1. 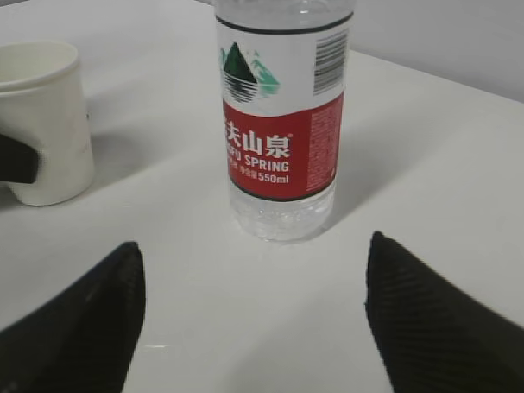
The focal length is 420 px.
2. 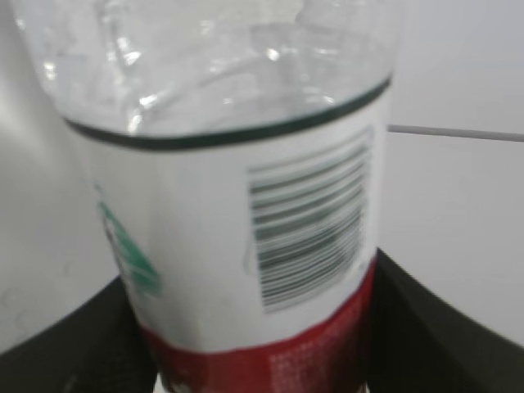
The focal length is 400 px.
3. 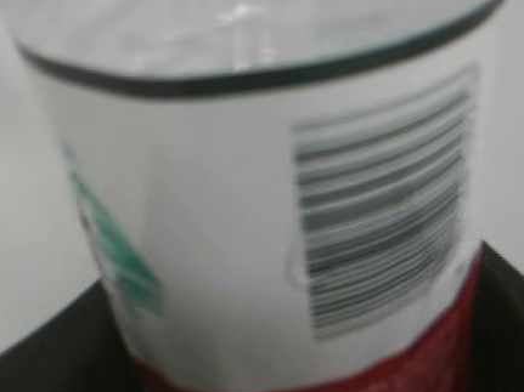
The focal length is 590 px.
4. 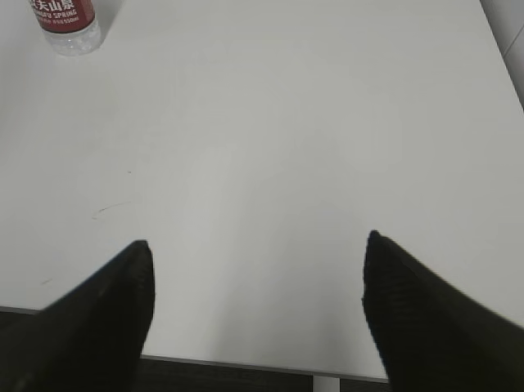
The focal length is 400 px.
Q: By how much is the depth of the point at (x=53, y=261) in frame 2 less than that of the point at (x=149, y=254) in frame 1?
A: 2.2 inches
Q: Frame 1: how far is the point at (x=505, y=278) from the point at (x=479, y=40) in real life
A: 10.0 inches
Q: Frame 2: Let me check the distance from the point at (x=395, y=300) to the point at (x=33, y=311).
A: 6.5 inches
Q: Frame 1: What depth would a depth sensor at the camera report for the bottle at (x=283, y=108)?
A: 7.6 inches
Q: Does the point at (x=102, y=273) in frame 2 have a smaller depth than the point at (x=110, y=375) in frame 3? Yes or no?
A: no
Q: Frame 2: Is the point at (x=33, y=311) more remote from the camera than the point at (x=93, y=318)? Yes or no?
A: yes
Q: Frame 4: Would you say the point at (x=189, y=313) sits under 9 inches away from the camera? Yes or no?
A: no
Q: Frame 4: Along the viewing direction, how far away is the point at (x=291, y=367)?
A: 12.1 inches
